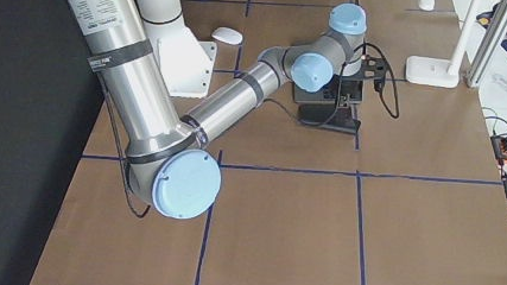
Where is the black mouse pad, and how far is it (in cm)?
(342, 119), 109.9 cm
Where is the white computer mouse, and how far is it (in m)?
(227, 35), 1.567 m
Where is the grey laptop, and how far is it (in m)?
(344, 87), 1.043 m
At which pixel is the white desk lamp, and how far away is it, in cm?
(417, 69), 145.5 cm
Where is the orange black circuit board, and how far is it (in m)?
(502, 145), 1.383 m
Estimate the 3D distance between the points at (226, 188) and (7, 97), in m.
0.567
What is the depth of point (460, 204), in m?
1.181
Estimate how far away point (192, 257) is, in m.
1.092
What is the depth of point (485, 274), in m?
1.065
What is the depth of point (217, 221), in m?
1.151
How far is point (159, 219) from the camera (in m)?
1.153
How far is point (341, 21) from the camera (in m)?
0.887
